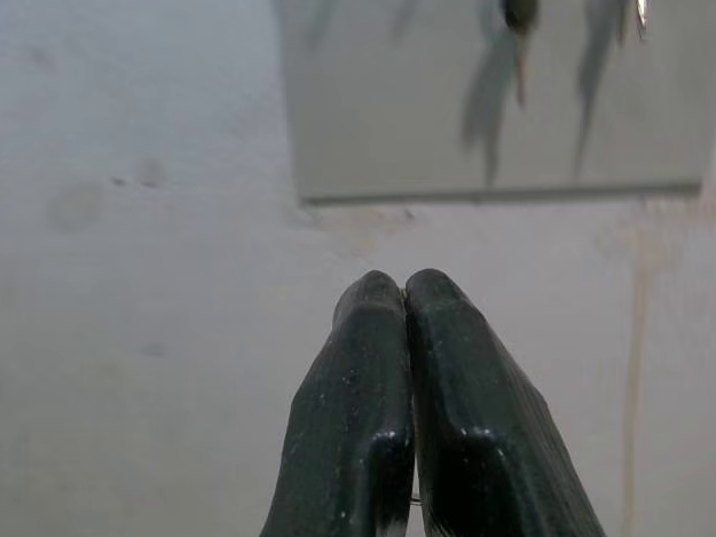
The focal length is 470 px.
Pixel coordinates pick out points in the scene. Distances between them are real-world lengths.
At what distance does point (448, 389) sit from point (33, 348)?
583mm

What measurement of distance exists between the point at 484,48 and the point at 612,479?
0.360 metres

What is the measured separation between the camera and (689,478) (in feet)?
1.232

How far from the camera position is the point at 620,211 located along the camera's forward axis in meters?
0.310

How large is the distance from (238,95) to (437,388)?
33.4 cm

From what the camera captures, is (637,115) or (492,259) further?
(492,259)

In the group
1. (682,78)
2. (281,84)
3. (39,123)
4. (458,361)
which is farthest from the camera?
(39,123)

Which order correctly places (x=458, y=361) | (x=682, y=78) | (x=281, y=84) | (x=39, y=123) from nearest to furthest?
(x=458, y=361)
(x=682, y=78)
(x=281, y=84)
(x=39, y=123)

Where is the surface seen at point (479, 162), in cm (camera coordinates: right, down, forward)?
(8.4, -7.3, 32.0)

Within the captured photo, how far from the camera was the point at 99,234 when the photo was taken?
43.0 cm

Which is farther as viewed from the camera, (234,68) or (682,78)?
(234,68)

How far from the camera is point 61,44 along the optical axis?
1.209 ft

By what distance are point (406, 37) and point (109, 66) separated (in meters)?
0.237

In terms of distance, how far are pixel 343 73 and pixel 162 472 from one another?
0.477 meters

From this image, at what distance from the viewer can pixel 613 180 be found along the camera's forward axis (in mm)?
303

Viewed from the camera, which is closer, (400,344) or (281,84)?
(400,344)

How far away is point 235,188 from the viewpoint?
377 mm

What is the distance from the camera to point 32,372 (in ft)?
1.725

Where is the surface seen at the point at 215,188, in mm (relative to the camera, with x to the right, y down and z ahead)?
(-116, -66, 382)

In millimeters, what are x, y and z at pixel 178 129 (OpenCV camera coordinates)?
(-144, -111, 371)

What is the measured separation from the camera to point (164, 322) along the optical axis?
45.0cm

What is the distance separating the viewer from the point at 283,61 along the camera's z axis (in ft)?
1.079

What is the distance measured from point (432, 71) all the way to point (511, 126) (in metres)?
0.064
